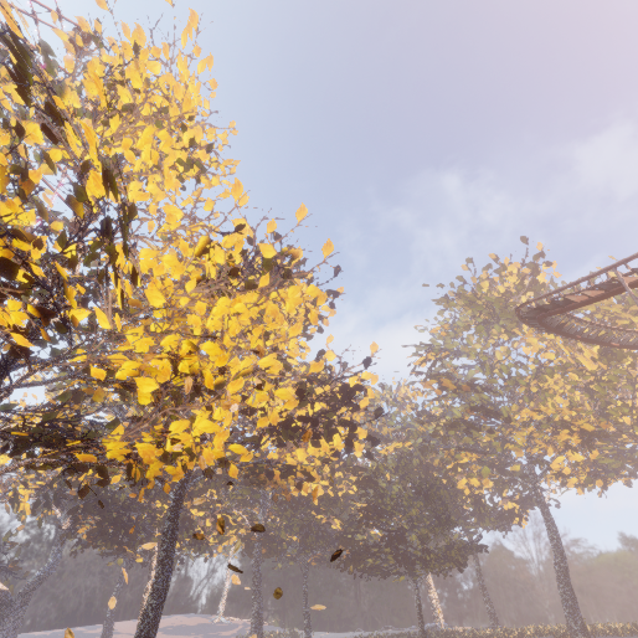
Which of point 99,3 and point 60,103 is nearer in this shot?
point 60,103

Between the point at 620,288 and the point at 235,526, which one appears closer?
the point at 620,288

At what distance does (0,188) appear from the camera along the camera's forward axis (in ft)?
25.0

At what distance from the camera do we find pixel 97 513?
40200mm

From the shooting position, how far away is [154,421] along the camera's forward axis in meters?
15.8

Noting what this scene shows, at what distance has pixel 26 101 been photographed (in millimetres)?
6995

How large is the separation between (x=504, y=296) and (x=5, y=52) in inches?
2062

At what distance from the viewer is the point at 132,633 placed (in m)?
71.1

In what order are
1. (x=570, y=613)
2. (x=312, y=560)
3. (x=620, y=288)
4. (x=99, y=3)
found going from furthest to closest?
1. (x=312, y=560)
2. (x=570, y=613)
3. (x=620, y=288)
4. (x=99, y=3)

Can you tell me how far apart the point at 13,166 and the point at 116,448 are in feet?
22.6

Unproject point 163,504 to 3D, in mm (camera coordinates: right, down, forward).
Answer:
(-16304, 19420, 41459)

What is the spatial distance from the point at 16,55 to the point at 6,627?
57051 millimetres

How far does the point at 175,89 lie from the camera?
1218 cm

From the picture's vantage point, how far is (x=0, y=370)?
941 centimetres

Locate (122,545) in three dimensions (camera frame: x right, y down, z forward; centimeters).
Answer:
(-1858, 2139, 3738)

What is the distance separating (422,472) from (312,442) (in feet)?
110

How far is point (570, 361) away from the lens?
40444 millimetres

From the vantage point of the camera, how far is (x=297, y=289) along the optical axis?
11.7 m

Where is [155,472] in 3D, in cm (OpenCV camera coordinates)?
(-481, 452, 1168)

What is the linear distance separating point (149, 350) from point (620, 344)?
119 feet

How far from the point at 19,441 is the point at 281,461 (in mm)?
19010

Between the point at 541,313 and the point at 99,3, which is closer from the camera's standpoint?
the point at 99,3

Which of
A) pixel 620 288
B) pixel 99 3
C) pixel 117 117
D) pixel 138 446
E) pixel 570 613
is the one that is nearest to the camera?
pixel 117 117
